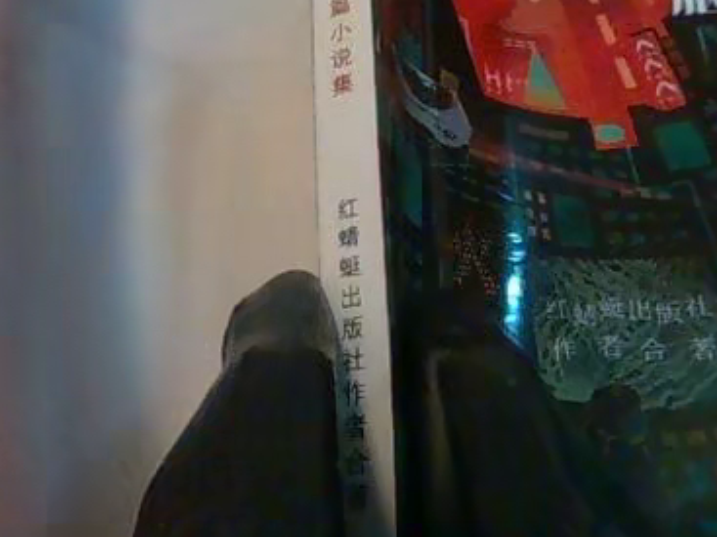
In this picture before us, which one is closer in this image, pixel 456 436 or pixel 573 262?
pixel 456 436

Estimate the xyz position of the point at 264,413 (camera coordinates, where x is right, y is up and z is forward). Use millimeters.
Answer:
(-8, -12, 68)

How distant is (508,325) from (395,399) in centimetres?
3.8

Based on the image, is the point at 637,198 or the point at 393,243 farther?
the point at 637,198

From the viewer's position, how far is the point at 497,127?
121 millimetres

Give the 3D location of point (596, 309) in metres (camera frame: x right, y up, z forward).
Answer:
(0.033, -0.006, 0.114)

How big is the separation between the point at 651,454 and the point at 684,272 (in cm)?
2.5

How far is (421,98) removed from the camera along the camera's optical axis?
11.9cm

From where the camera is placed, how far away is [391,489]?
7.7cm

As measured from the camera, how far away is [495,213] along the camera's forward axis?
11.7 centimetres

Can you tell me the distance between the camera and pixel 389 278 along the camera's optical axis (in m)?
0.085

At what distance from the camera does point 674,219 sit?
0.117m

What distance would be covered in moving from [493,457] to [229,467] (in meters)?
0.021

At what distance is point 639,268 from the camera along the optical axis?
0.115 metres

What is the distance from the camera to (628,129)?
0.399 feet

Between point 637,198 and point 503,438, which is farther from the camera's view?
point 637,198

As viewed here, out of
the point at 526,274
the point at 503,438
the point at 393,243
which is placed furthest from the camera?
the point at 526,274

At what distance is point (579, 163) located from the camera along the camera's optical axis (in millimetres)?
120

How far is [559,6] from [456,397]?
0.081 metres

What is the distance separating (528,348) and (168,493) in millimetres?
63

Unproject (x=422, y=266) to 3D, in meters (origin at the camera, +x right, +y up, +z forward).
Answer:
(0.009, 0.000, 0.110)

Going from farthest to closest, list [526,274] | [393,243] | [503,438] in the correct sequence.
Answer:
1. [526,274]
2. [393,243]
3. [503,438]
